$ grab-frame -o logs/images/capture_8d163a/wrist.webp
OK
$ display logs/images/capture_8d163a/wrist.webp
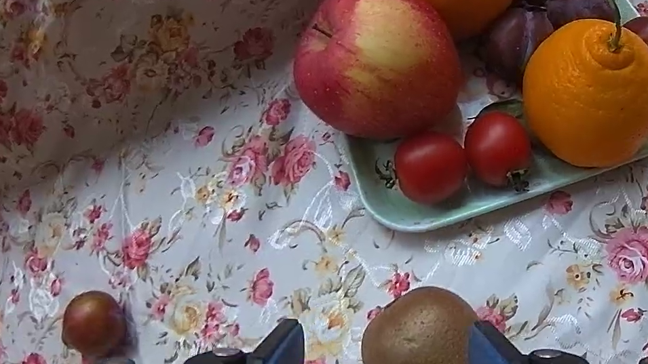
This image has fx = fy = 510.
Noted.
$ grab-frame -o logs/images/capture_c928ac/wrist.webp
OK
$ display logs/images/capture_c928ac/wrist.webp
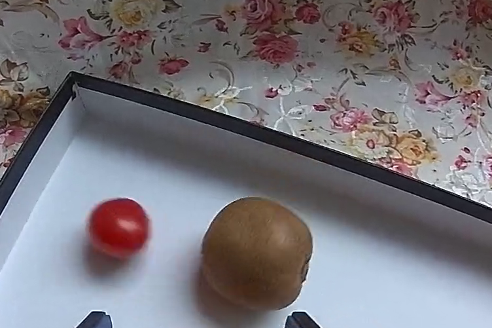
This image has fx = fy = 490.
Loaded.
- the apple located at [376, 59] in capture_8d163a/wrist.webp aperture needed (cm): 7.5
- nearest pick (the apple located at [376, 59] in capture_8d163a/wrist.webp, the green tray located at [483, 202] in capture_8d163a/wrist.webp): apple
